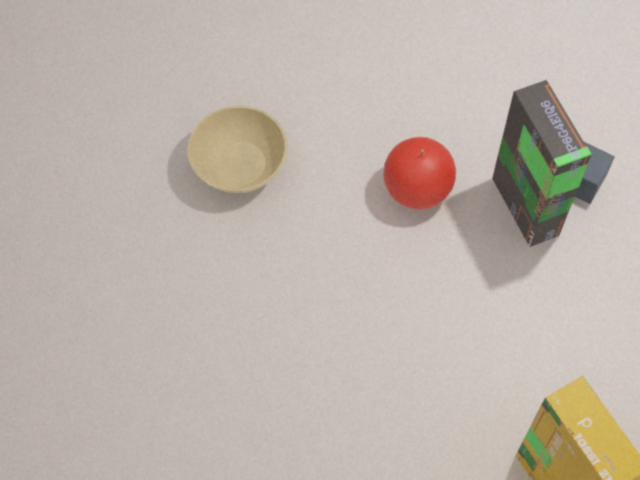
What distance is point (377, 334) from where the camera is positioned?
1.18 meters

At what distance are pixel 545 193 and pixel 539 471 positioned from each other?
10.68 inches

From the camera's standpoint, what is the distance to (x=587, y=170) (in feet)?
4.00

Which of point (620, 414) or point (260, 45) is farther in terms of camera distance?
point (260, 45)

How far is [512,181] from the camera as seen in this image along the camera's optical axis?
1.21 m

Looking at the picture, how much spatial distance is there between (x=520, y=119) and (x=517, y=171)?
77 millimetres

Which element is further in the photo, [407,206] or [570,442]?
[407,206]

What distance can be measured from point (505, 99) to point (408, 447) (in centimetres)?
43.2

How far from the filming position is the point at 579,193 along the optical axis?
4.080ft

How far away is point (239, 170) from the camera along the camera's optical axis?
4.169ft

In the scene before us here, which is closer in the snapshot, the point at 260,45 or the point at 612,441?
the point at 612,441

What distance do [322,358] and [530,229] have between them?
10.25 inches

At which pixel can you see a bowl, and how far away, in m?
(237, 149), 1.283 m

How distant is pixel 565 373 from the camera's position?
45.76 inches

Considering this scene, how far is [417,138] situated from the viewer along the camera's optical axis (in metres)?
1.22

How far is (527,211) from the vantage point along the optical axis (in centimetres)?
119.3

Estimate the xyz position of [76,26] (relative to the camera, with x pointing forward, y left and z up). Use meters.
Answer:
(1.369, 0.294, 0.258)

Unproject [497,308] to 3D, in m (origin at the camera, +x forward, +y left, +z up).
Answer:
(1.196, -0.187, -0.072)
